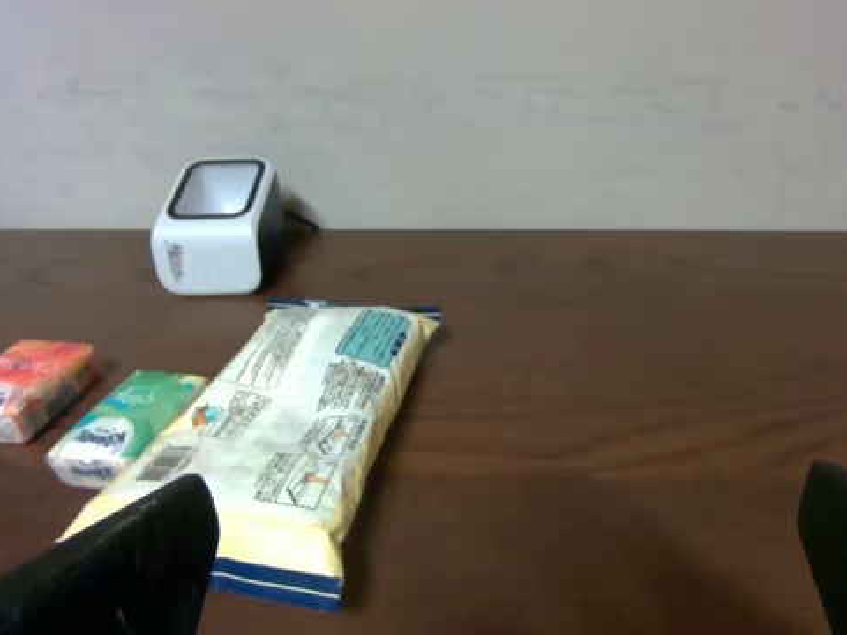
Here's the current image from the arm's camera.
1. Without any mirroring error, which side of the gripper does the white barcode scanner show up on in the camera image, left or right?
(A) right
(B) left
B
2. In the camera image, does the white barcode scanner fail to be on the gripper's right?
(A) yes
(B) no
A
